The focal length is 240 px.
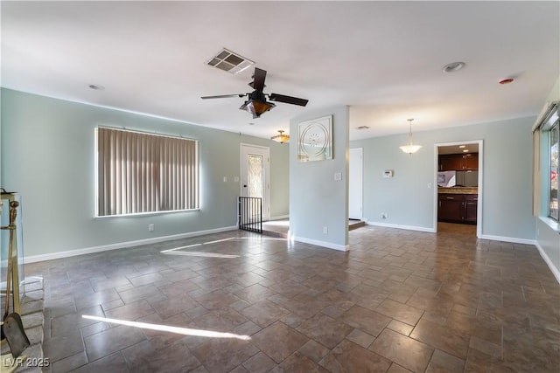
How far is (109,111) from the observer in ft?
14.1

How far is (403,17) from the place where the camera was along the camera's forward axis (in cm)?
193

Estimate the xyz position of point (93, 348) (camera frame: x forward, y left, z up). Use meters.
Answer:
(1.80, 1.40, -1.21)

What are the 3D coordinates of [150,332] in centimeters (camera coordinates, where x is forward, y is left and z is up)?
(199, 108, -121)

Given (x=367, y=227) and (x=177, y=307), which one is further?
(x=367, y=227)

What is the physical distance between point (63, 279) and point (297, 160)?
4044 millimetres

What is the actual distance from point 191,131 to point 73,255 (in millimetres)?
3125

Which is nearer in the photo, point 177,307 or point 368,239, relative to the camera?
point 177,307

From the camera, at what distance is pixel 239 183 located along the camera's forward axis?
6352 millimetres

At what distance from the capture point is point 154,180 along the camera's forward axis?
4852 millimetres

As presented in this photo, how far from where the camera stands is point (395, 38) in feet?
7.23

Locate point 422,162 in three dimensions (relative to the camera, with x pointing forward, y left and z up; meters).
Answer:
(6.02, -3.57, 0.62)

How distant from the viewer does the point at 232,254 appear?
4117 mm

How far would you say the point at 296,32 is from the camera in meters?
2.12

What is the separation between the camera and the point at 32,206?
3639 mm

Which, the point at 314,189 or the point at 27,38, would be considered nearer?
the point at 27,38

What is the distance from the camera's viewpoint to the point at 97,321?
7.02 ft

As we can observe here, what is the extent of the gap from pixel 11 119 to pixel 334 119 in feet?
16.2

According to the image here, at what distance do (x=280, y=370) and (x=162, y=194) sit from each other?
4312mm

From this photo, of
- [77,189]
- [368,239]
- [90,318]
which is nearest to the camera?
[90,318]

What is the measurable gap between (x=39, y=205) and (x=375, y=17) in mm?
5081

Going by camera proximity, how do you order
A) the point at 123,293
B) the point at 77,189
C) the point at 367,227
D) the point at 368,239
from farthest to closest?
the point at 367,227 → the point at 368,239 → the point at 77,189 → the point at 123,293

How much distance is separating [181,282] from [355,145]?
20.0 feet
